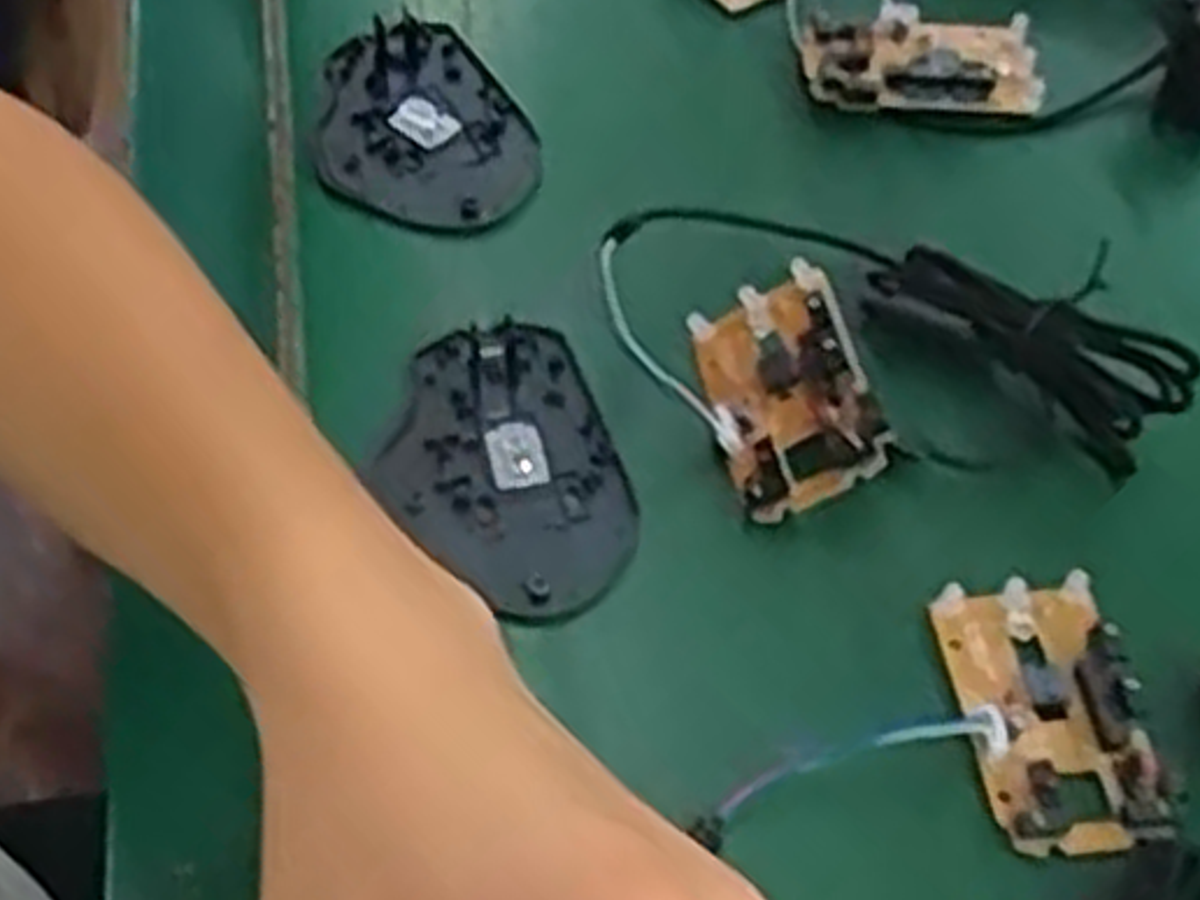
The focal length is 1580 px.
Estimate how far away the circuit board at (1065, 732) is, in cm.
41.5
